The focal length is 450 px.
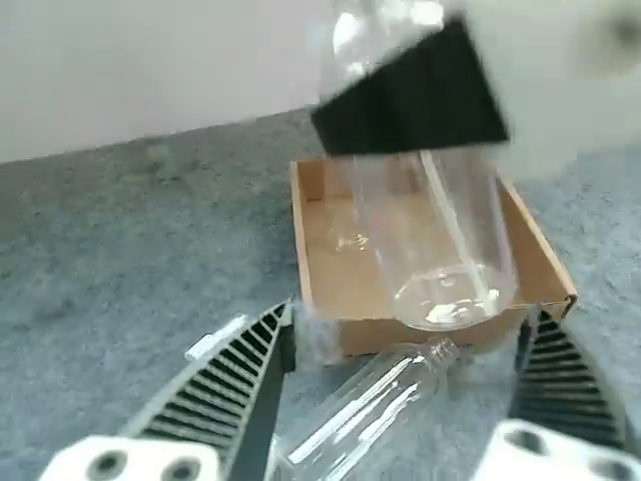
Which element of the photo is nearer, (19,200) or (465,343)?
(465,343)

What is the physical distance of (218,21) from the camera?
39.7 centimetres

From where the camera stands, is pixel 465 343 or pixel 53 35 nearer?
pixel 465 343

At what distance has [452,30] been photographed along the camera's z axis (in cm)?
7.5

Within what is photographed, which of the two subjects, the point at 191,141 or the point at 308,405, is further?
the point at 191,141

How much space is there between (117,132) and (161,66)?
0.268 ft

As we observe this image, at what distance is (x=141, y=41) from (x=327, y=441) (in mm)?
353

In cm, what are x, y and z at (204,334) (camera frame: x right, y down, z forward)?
(-7.4, 6.0, 29.1)

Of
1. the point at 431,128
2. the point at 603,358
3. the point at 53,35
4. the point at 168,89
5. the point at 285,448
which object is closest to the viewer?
the point at 431,128

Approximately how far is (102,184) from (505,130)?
0.397 meters

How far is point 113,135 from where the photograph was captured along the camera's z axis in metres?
0.443

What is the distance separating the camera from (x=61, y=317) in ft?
1.002

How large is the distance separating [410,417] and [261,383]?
17.4 cm

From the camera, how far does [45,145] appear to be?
43.2 centimetres

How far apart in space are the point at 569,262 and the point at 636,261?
0.154 feet

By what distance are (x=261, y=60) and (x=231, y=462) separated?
41.3 centimetres

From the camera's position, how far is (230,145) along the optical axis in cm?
43.7

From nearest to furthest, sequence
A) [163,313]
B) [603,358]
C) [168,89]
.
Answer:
[603,358] < [163,313] < [168,89]

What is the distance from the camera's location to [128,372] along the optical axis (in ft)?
0.902

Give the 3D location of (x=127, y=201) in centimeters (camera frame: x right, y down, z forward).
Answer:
(-16.3, -3.3, 38.5)

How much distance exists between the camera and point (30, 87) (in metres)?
0.393

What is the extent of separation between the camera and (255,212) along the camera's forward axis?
14.58 inches

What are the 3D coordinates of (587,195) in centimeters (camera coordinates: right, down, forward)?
(21.7, -3.6, 36.8)
